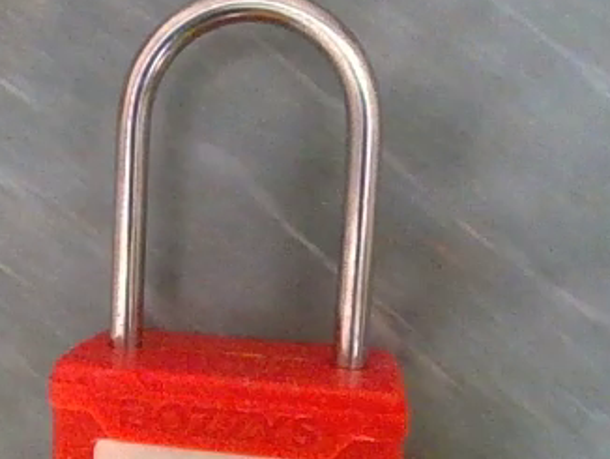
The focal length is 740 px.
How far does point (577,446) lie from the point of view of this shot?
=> It's about 9.4 centimetres away.
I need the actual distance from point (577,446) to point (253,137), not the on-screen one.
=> About 5.5 centimetres apart.
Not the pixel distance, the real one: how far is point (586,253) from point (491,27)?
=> I'd say 2.9 centimetres.
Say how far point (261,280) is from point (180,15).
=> 3.4 centimetres or so.
